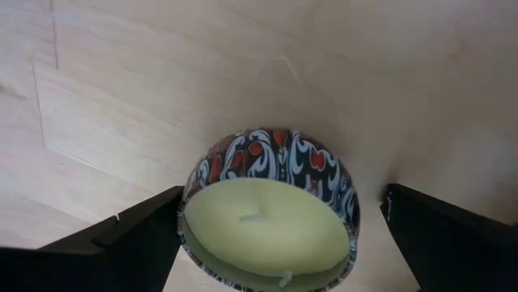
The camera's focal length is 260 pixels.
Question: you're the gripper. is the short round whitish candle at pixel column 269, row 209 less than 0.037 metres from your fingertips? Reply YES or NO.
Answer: YES

